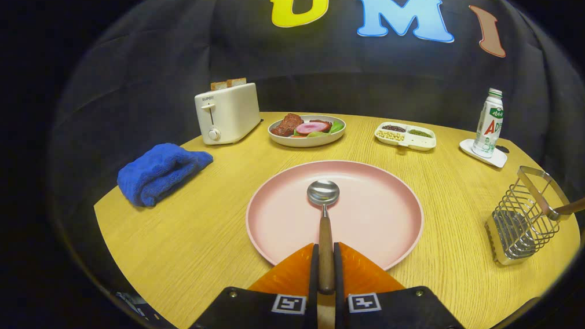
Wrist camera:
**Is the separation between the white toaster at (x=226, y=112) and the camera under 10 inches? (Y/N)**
N.

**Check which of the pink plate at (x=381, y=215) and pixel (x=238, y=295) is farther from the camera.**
From the camera's viewpoint, the farther of the pink plate at (x=381, y=215) and pixel (x=238, y=295) is the pink plate at (x=381, y=215).

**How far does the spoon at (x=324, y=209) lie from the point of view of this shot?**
The distance from the camera to the spoon at (x=324, y=209) comes out to 8.6 inches.

